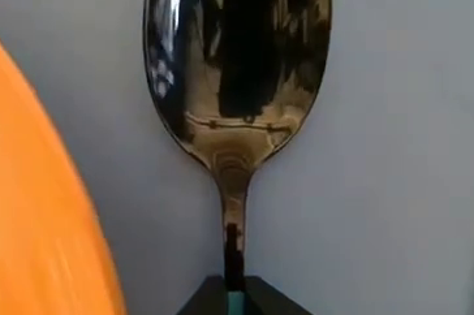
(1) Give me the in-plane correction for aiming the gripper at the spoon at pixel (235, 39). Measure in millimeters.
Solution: left by 2 mm, up by 61 mm
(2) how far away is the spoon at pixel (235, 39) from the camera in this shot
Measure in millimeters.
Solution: 98 mm
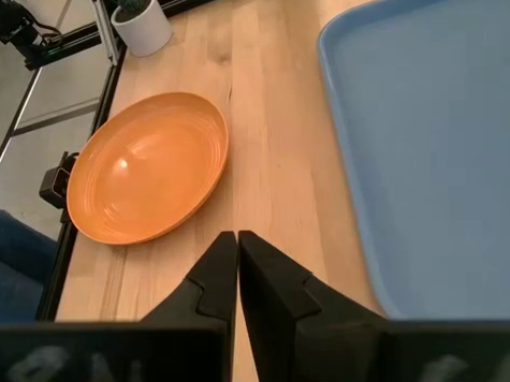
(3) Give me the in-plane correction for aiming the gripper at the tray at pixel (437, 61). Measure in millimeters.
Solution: right by 264 mm, up by 55 mm
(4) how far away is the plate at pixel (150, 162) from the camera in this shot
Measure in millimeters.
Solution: 509 mm
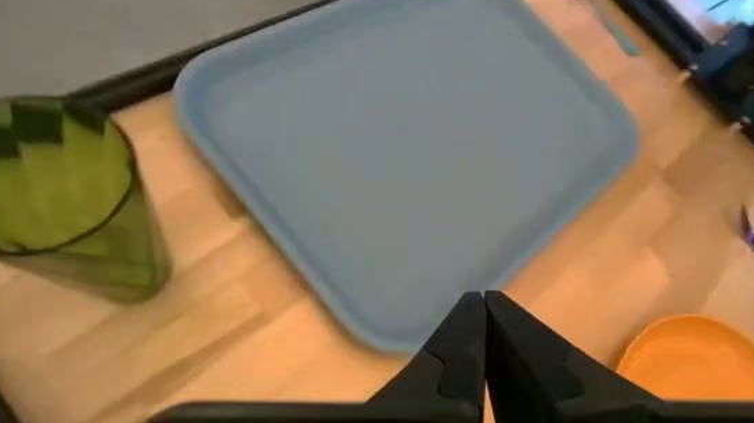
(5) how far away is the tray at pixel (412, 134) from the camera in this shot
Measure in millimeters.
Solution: 485 mm
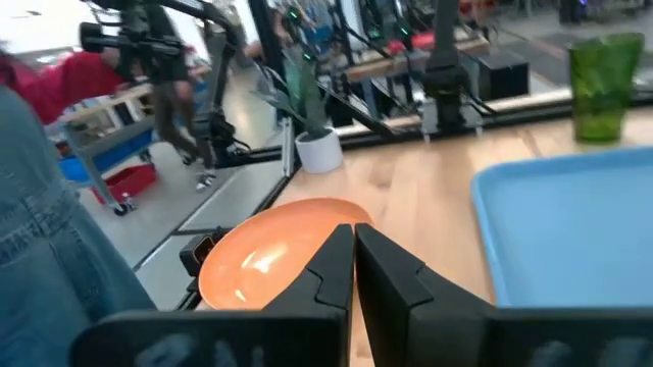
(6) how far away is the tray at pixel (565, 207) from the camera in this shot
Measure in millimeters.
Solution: 419 mm
